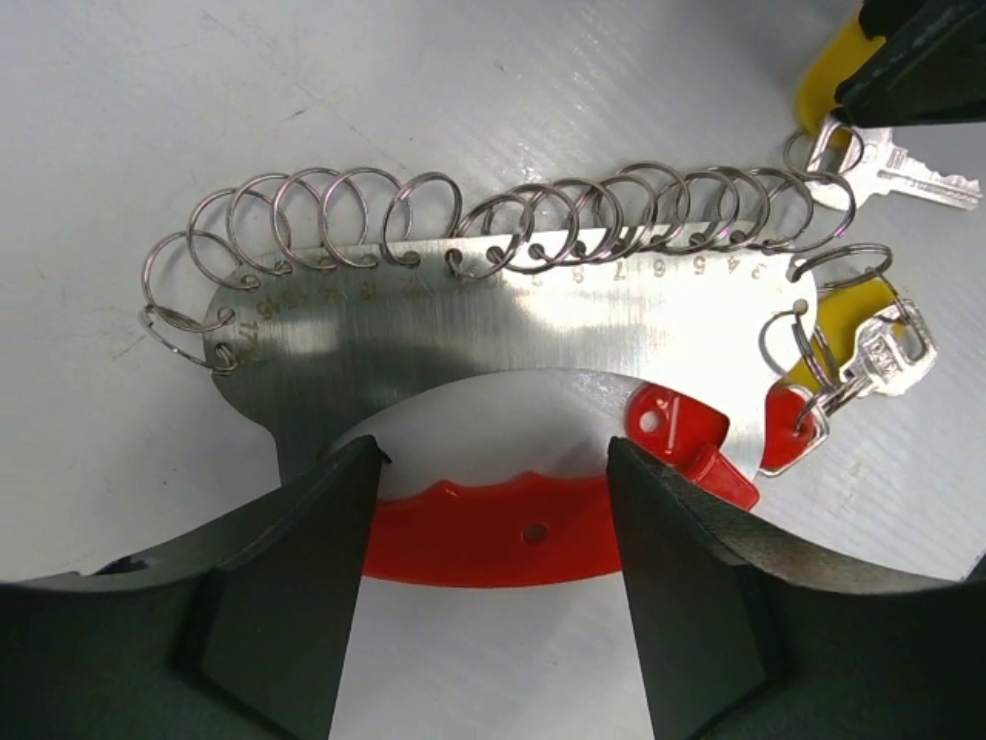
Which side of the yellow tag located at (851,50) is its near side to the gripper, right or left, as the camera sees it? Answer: left
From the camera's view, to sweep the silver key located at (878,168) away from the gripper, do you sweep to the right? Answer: yes
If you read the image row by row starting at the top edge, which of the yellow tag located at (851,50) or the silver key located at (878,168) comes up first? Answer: the yellow tag
